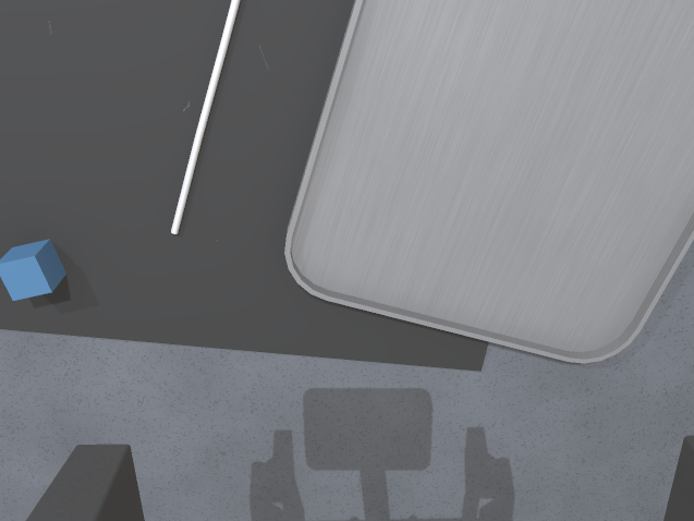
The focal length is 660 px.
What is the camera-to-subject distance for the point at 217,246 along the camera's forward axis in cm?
37.0

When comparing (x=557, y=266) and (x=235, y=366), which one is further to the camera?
(x=235, y=366)

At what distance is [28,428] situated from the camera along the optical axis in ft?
1.385

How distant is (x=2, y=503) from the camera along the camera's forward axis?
1.471 feet

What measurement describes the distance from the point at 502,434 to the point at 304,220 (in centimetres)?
20.4

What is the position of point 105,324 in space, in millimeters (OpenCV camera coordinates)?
(-143, 38, 389)

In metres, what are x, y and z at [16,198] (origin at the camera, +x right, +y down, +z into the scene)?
(-0.178, -0.033, 0.353)

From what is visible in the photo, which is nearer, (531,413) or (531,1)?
(531,1)

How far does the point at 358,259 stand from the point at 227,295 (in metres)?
0.080

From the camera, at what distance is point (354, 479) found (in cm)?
45.2

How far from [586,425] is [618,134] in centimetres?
20.0

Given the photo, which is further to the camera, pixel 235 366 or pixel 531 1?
pixel 235 366

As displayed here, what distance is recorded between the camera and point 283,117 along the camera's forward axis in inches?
13.39

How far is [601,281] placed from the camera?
0.386 metres

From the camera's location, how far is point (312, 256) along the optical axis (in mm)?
372

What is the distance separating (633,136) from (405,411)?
21.5 cm

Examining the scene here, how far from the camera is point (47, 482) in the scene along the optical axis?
1.450 ft
